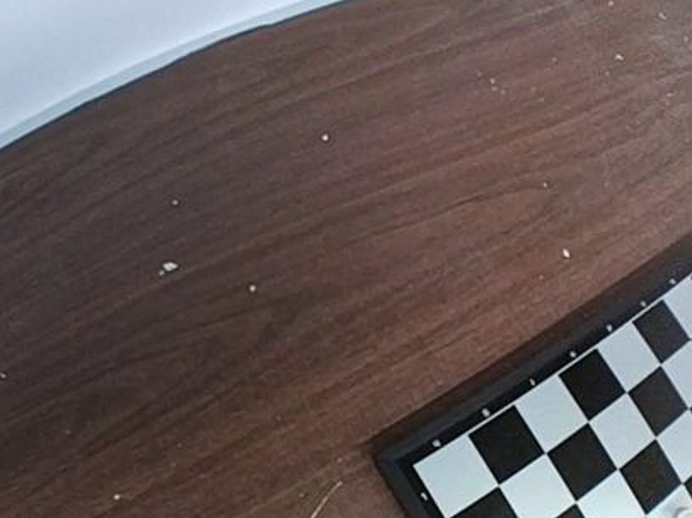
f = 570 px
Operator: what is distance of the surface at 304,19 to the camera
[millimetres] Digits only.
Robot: 455
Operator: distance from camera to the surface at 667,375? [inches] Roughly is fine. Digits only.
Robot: 12
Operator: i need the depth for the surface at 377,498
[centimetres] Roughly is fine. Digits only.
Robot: 28
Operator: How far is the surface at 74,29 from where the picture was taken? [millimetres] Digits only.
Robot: 381
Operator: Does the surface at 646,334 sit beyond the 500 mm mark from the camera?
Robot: no
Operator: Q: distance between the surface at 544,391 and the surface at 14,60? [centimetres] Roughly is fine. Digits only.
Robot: 43
